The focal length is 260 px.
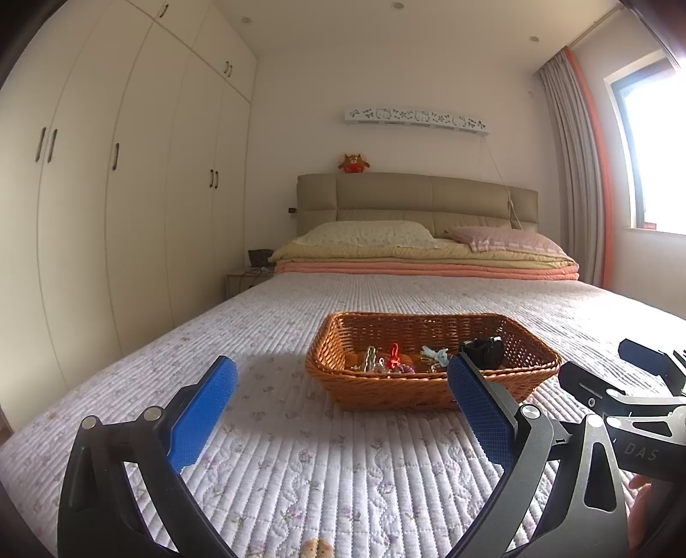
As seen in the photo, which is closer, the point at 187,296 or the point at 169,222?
the point at 169,222

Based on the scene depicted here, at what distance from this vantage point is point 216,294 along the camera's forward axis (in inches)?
65.67

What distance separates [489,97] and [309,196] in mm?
1832

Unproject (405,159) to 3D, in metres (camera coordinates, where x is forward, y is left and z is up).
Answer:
(1.805, -0.476, 0.942)

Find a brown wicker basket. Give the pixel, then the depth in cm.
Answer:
(412, 391), 22.3 cm

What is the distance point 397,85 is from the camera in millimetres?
1689

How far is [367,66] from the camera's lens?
1.680 meters

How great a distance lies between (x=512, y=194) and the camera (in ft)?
5.379

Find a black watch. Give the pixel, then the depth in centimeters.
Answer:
[482, 350], 28.8 centimeters

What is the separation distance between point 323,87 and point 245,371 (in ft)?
7.415

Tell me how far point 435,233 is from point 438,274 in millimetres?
578

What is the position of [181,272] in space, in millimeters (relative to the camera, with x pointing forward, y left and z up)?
(1300, 914, 64)

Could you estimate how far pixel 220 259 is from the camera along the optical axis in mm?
1715

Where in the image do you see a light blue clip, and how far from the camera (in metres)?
(435, 354), 0.318 metres

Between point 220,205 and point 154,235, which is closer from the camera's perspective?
point 154,235

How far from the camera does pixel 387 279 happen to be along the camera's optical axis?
1.073 metres

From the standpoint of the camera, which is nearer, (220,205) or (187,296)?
(187,296)

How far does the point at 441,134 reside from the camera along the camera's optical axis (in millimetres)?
1731

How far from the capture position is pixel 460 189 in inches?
66.02

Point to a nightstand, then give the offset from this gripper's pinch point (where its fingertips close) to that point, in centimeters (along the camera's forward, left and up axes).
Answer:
(247, 279), offset (159.8, 65.4, 6.6)

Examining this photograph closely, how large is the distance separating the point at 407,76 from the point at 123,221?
226.0 cm
